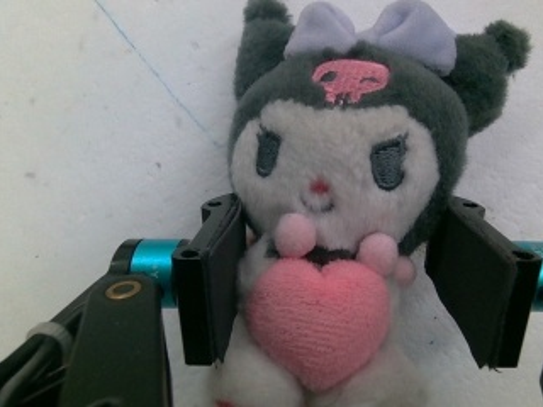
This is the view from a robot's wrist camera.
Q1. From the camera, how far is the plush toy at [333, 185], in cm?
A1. 7.1 centimetres or so.

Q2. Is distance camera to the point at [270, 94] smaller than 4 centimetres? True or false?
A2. false

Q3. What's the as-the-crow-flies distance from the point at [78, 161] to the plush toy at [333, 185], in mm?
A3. Estimated: 112 millimetres.

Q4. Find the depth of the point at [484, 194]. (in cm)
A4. 12.4 centimetres or so.

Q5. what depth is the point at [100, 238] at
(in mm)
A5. Maybe 137 millimetres.

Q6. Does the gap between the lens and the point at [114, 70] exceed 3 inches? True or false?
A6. true

